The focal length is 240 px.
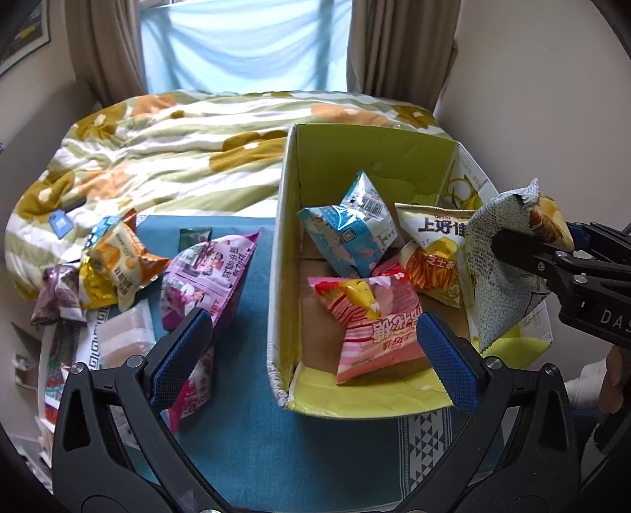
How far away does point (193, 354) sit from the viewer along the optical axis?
0.279 feet

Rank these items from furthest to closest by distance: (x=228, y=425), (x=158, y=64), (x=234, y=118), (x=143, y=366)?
(x=158, y=64) → (x=234, y=118) → (x=228, y=425) → (x=143, y=366)

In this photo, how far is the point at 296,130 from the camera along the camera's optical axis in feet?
0.88

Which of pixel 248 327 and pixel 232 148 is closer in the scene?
pixel 248 327

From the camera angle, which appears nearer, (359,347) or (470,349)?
(470,349)

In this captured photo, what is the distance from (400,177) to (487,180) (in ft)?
0.42

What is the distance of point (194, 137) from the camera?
72.3cm

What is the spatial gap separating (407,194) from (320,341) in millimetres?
248

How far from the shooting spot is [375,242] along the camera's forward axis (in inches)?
9.36

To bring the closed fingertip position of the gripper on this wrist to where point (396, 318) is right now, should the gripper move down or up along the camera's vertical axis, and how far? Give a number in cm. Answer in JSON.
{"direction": "down", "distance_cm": 3.1}

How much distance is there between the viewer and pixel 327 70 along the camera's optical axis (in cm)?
110.7

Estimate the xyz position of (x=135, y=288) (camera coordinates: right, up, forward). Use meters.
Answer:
(-0.228, -0.058, 0.242)

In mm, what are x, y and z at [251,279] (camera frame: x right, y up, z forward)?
(-78, -45, 287)

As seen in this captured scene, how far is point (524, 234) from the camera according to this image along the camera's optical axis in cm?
9.4

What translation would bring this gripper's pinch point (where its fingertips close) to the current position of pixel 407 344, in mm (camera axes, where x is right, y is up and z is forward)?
(83, -57, 63)

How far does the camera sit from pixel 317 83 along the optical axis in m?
1.17

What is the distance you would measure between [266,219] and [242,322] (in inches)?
6.29

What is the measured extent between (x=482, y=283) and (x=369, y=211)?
14.8 cm

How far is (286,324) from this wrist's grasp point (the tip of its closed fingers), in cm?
4.5

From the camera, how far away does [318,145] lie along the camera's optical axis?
0.29 metres

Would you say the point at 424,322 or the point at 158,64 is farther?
the point at 158,64

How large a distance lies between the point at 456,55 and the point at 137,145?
4.960ft

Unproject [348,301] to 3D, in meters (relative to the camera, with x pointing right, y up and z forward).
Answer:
(0.028, -0.049, 0.197)

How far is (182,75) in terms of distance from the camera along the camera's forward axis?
3.283 ft

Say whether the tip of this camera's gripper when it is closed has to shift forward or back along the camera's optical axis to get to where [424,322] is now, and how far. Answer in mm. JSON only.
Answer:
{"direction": "back", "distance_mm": 30}

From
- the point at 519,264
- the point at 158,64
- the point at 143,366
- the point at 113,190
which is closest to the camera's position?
the point at 143,366

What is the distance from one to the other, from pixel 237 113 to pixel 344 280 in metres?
0.87
